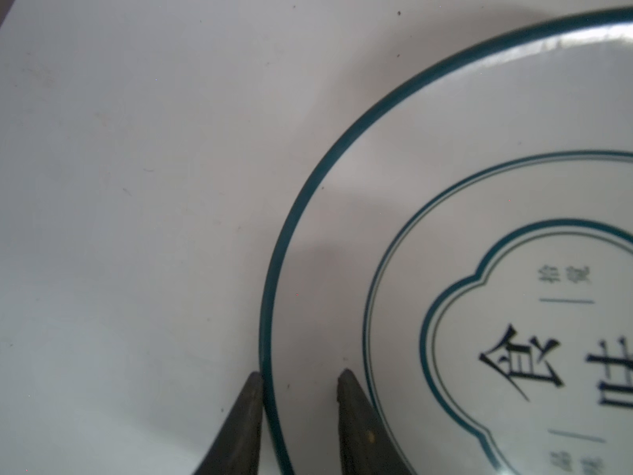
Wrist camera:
(1) camera to the spot at pixel (520, 116) distance pls
[millimeters] Number only.
Solution: 91
(2) camera to the spot at pixel (100, 201) distance pls
[millimeters] Number only.
Solution: 108
(3) camera to the spot at pixel (608, 57) distance pls
[millimeters] Number only.
Solution: 90
(4) camera to the spot at pixel (551, 256) distance pls
[millimeters] Number only.
Solution: 93
(5) camera to the spot at pixel (307, 128) distance pls
[millimeters] Number only.
Solution: 113
(6) camera to the spot at pixel (356, 371) distance pls
[millimeters] Number only.
Solution: 98
